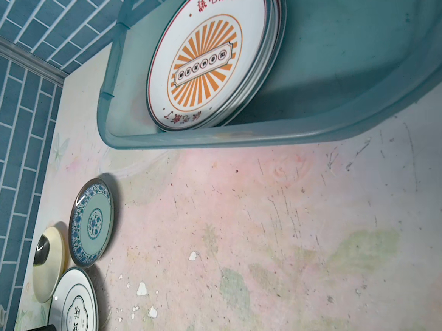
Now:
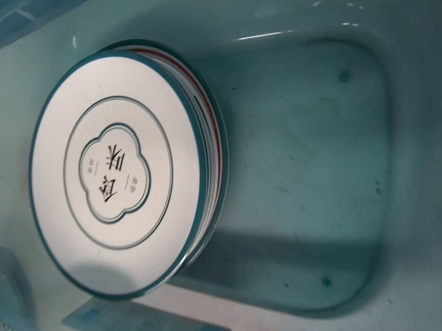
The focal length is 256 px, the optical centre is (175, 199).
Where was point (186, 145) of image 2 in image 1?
[254, 13]
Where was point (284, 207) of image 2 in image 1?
[327, 57]
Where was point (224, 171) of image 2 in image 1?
[280, 29]
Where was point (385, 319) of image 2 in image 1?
[410, 117]
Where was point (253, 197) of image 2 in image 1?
[303, 58]
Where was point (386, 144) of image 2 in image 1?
out of view
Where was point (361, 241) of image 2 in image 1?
[391, 62]
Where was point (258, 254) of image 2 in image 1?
[302, 98]
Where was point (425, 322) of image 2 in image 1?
out of view
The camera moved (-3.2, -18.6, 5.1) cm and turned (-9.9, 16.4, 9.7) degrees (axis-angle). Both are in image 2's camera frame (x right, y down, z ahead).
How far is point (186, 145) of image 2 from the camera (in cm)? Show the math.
In image 1: (254, 13)
Lens distortion: small, but non-square pixels can throw off triangulation
Depth by eye ~ 17.7 cm
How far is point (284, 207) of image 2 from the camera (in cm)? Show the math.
In image 1: (327, 57)
Lens distortion: small, but non-square pixels can throw off triangulation
Depth by eye ~ 18.6 cm
